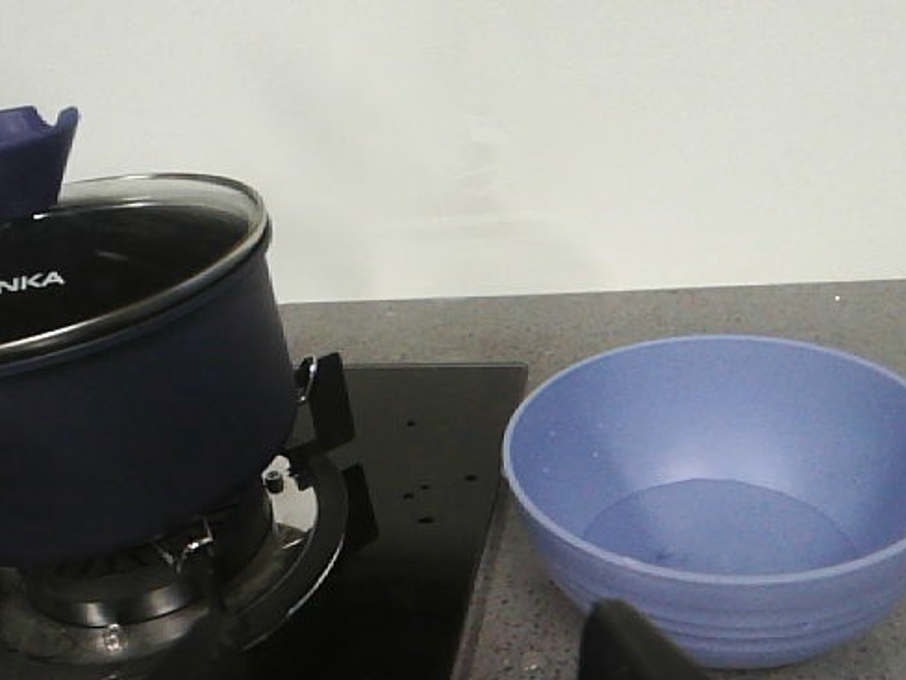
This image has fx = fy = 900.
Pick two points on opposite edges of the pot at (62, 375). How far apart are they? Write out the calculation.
Real span ≈ 15.0 cm
Opposite edges: (57, 121), (57, 560)
Span in the image = 560 - 121 = 439 px
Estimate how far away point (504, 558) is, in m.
0.391
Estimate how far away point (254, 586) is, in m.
0.377
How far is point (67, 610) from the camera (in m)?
0.366
